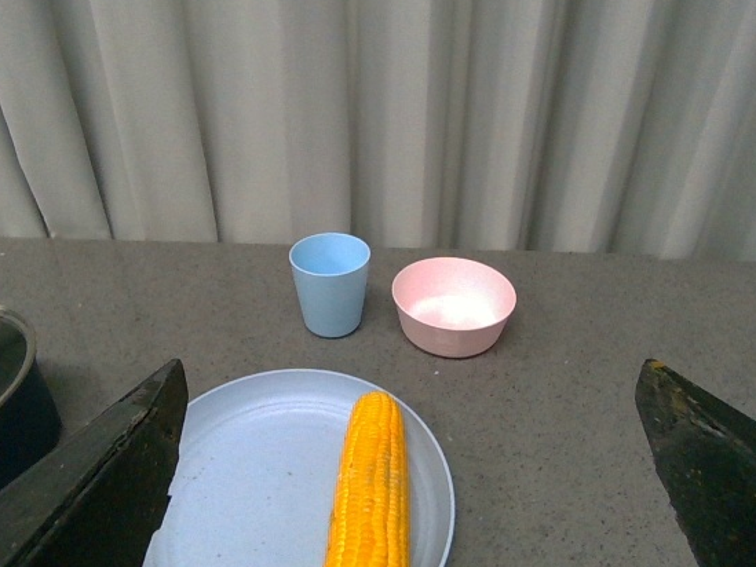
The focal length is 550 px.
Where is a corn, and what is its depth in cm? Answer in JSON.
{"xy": [369, 538], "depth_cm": 31.3}
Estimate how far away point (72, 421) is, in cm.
46.5
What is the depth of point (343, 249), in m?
0.567
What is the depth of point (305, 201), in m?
0.680
